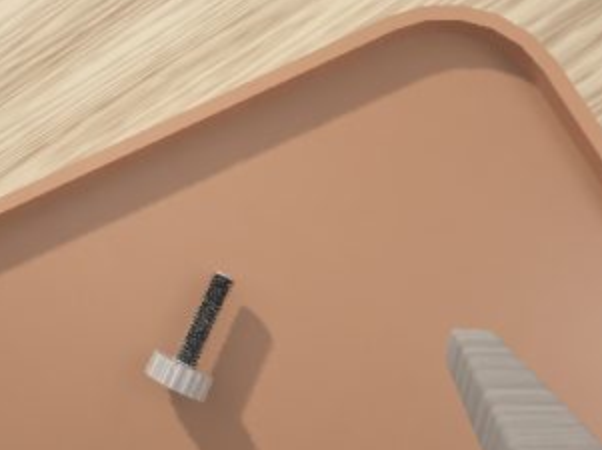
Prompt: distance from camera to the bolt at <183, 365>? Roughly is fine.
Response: The camera is 21 centimeters from the bolt at <183, 365>.

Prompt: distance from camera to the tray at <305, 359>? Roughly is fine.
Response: The camera is 23 centimeters from the tray at <305, 359>.

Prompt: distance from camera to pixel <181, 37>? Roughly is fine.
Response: The camera is 25 centimeters from pixel <181, 37>.

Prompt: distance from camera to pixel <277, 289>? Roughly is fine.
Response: The camera is 23 centimeters from pixel <277, 289>.

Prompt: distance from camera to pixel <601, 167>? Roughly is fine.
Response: The camera is 23 centimeters from pixel <601, 167>.

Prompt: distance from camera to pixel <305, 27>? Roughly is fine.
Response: The camera is 25 centimeters from pixel <305, 27>.

